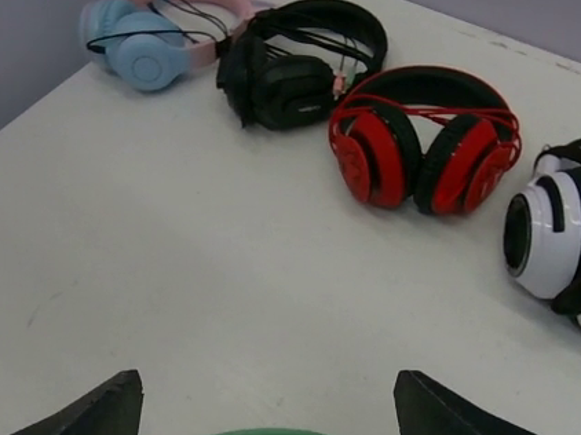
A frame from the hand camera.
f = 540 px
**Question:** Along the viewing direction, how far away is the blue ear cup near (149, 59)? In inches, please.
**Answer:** approx. 23.6 inches

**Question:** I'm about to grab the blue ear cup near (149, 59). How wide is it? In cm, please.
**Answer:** approx. 8.7 centimetres

